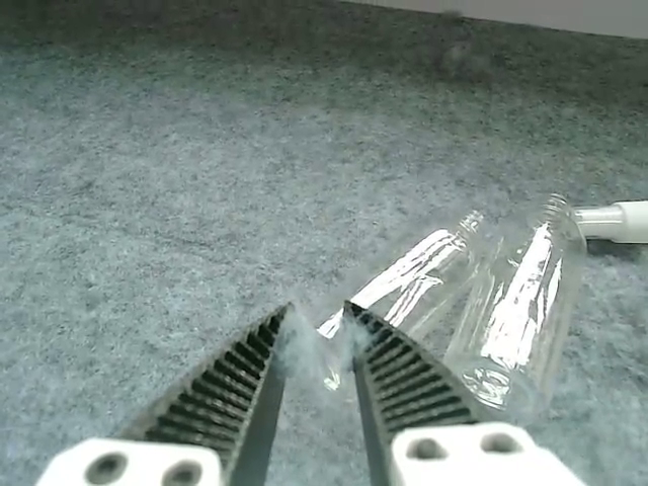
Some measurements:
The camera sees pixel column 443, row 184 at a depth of 27.7cm.
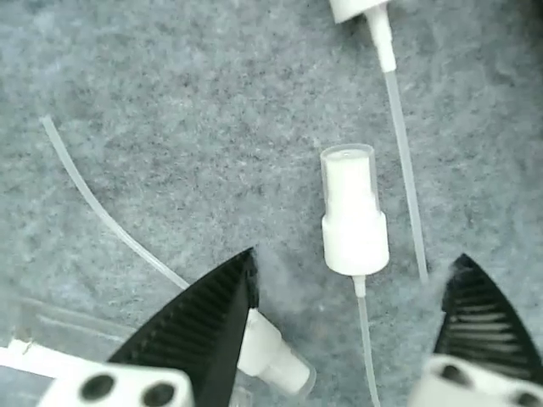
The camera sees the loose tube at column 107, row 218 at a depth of 15.4cm.
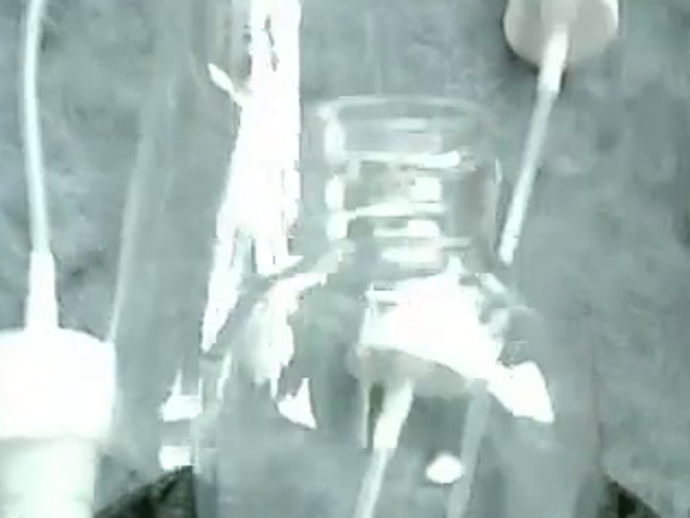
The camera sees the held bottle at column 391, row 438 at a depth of 10.5cm.
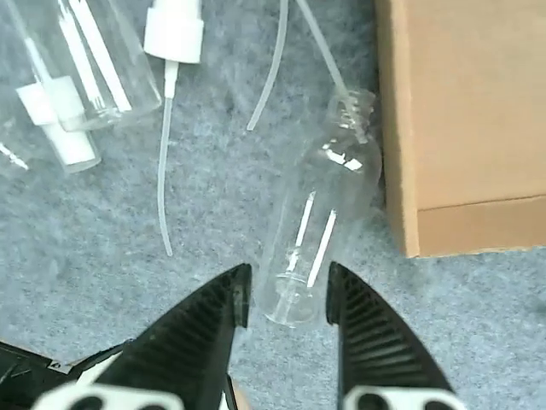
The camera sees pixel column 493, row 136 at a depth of 18.4cm.
